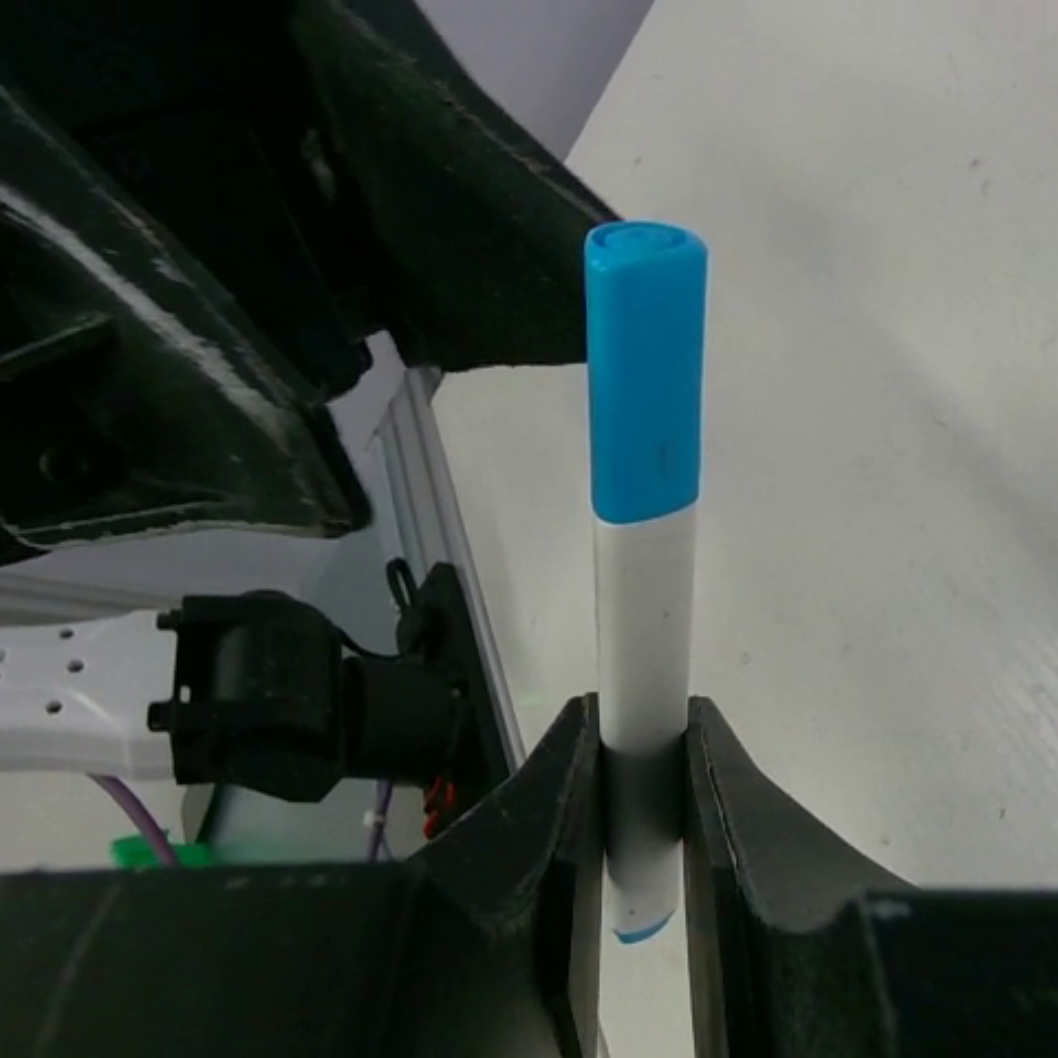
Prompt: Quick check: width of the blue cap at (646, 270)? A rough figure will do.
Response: Approximately 1 cm

